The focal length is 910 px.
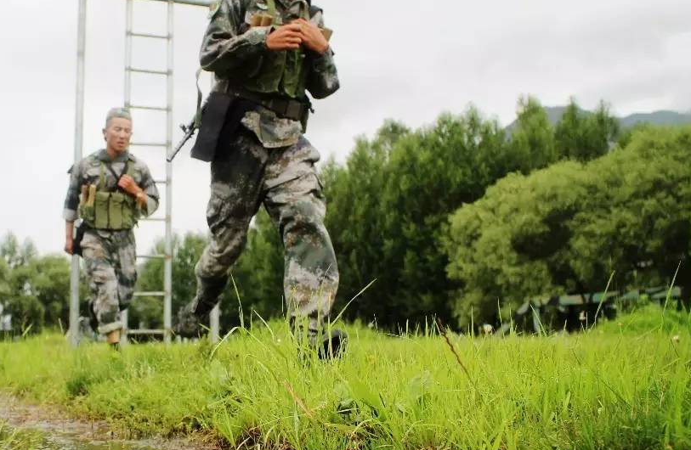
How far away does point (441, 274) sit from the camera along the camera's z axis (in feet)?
122

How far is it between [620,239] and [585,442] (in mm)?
26417

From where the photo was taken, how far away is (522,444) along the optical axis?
264 centimetres

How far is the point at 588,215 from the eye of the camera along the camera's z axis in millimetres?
29049

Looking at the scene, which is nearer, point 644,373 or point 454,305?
point 644,373

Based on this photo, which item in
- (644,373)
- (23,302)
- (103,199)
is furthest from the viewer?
(23,302)

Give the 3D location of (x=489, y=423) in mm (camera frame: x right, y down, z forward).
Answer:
(432, 597, 2808)

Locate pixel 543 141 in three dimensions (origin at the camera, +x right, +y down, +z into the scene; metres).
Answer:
(8.36, -3.57, 39.22)

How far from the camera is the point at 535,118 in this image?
40391 mm

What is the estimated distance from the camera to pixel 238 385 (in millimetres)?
3945

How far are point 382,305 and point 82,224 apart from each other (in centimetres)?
2975

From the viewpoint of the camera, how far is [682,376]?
2.56m

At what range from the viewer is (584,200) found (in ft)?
98.1

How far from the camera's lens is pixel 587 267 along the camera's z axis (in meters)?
28.4

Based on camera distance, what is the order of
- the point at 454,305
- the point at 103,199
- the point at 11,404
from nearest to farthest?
the point at 11,404 → the point at 103,199 → the point at 454,305

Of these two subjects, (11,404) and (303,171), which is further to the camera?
(11,404)

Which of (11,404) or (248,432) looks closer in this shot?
(248,432)

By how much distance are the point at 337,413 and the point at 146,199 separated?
6196mm

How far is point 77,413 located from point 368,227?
33948mm

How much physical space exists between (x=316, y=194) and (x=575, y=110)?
38.1 metres

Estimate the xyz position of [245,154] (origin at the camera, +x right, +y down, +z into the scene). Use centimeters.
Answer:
(-54, -38, 489)

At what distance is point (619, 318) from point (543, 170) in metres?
26.5

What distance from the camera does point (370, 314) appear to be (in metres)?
38.9
